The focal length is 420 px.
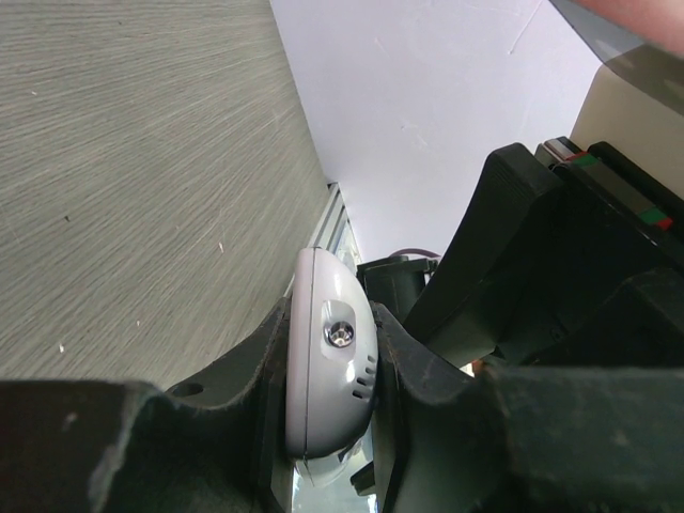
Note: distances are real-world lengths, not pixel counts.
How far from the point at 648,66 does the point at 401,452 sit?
98 millimetres

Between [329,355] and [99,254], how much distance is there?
190mm

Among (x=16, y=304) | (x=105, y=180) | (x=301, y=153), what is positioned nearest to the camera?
(x=16, y=304)

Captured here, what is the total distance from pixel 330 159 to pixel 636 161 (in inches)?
23.93

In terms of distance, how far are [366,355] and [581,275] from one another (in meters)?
0.066

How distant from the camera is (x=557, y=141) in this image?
12.1 centimetres

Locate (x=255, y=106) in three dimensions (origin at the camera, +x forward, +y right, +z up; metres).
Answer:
(0.453, -0.094, 0.165)

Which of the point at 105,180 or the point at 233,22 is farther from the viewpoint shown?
the point at 233,22

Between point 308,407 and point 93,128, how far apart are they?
0.227 metres

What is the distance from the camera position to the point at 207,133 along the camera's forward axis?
0.347m

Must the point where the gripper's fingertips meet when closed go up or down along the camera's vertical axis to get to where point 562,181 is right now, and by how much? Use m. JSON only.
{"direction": "up", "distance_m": 0.039}

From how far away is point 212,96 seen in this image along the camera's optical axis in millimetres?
363

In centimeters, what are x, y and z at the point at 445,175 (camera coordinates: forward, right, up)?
(68.9, 16.8, 13.6)

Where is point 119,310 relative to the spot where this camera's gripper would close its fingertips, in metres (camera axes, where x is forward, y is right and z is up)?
(0.077, -0.118, -0.010)

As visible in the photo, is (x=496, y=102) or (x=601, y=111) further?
(x=496, y=102)

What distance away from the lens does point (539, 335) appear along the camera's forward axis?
0.449 feet

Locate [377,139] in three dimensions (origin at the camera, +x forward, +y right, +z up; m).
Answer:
(0.666, 0.055, 0.189)

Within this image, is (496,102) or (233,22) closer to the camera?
(233,22)

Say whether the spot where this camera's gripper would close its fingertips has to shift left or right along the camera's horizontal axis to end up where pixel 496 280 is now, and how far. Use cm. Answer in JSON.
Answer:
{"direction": "right", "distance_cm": 5.0}

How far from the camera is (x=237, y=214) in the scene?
37.2cm

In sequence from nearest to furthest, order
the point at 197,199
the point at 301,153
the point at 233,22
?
the point at 197,199 → the point at 233,22 → the point at 301,153

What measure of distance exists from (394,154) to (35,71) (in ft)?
1.755

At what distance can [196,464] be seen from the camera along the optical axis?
5.1 centimetres

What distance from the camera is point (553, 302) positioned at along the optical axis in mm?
122

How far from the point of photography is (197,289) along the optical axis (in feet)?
0.973

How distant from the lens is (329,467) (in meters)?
0.083

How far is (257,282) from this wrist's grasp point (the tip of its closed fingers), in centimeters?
24.9
